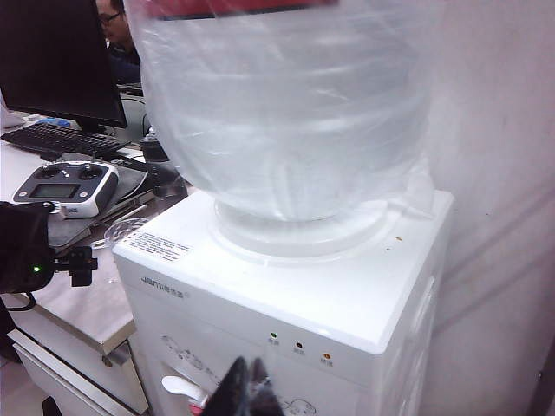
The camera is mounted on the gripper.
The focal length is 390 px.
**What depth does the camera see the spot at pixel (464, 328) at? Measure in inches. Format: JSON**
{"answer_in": 23.5}

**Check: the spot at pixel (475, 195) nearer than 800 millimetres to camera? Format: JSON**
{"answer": true}

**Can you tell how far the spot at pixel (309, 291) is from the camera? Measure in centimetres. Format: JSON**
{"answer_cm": 33.8}

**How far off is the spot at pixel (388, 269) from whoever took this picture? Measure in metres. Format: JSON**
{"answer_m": 0.356}

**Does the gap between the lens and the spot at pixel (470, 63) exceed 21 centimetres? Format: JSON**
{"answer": true}

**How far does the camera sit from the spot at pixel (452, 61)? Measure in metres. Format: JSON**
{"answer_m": 0.449}

